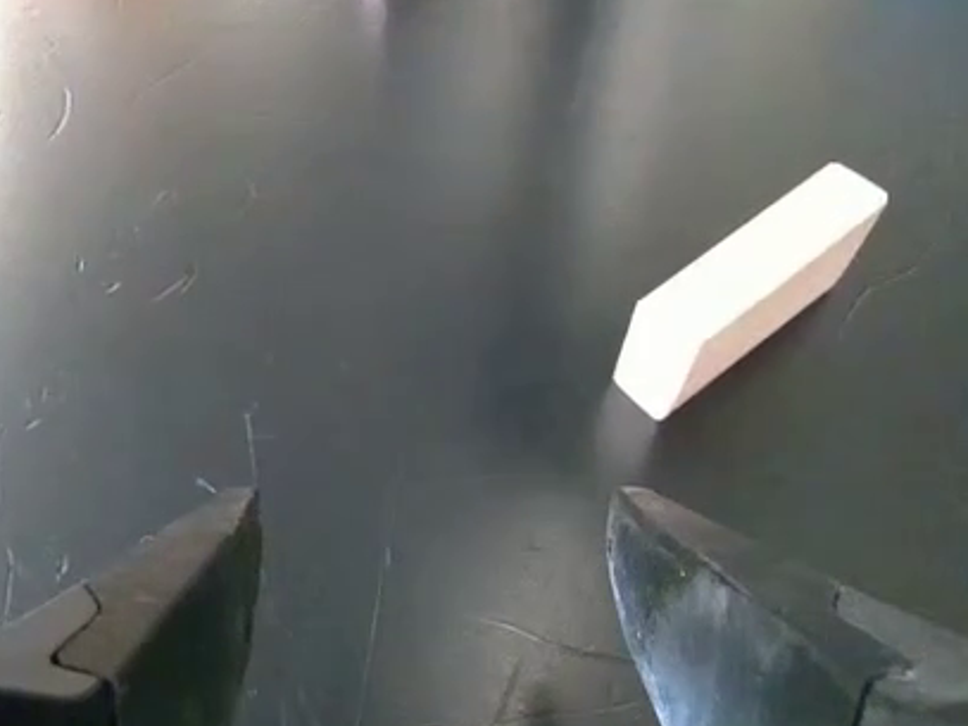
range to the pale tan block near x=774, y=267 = 15 cm
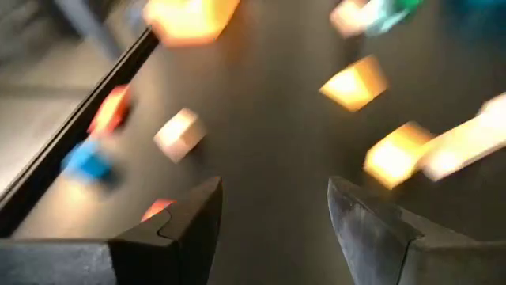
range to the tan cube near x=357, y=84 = 29 cm
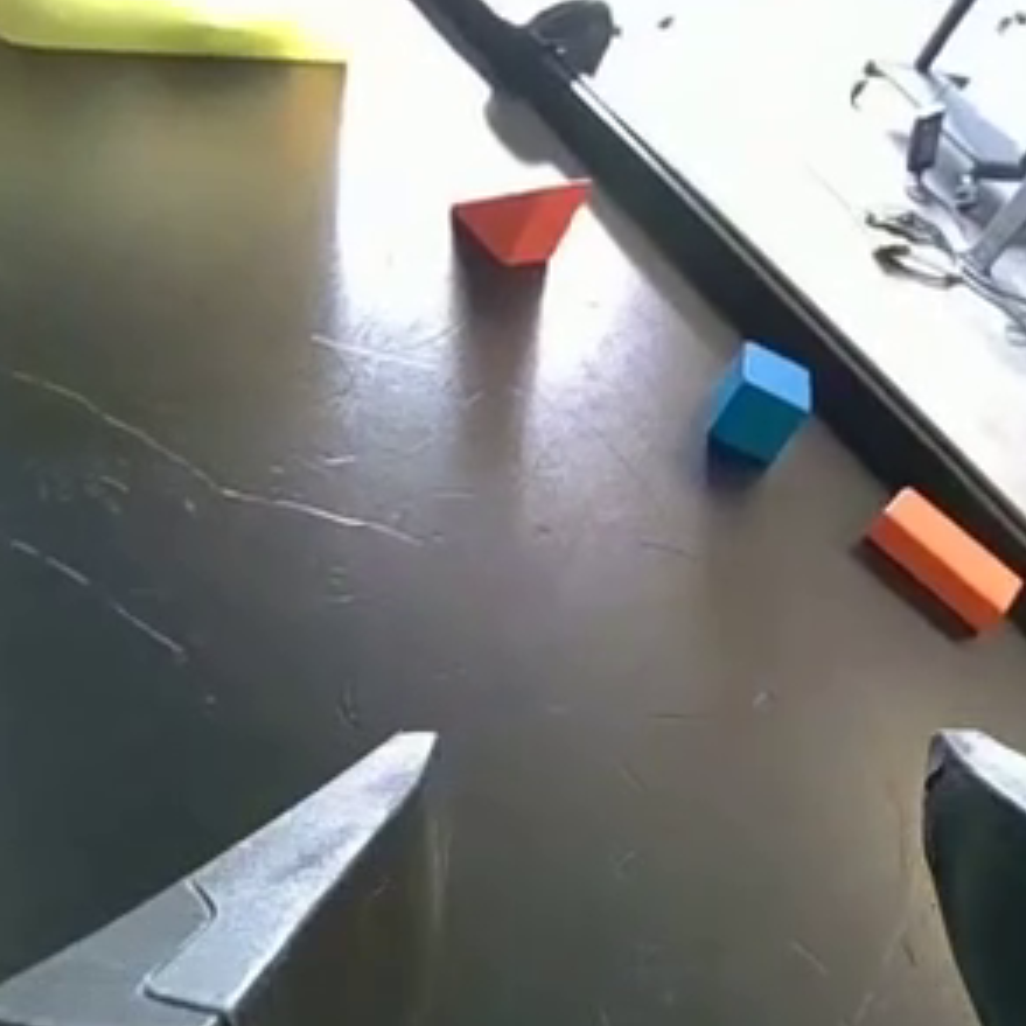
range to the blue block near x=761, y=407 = 44 cm
